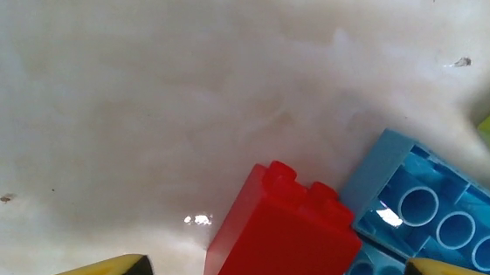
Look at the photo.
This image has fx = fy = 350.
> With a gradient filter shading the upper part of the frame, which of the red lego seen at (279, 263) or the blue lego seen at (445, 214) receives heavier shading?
the blue lego
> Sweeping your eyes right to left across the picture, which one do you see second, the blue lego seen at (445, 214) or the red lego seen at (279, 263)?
the red lego
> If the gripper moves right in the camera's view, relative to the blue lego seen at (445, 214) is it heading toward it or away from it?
toward it
